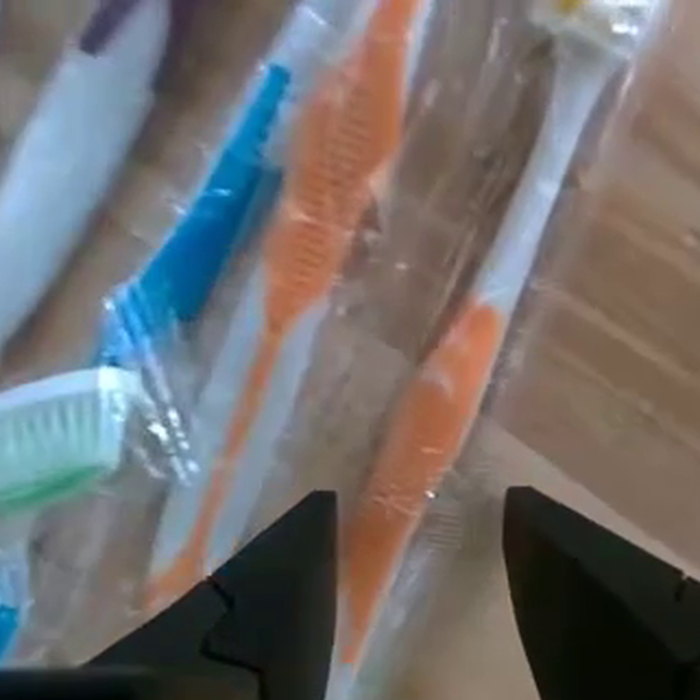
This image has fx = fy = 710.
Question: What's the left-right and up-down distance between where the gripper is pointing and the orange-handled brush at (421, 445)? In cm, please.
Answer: 0.1 to the left, 0.9 up

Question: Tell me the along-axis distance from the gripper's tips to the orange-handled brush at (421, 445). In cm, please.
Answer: 0.6

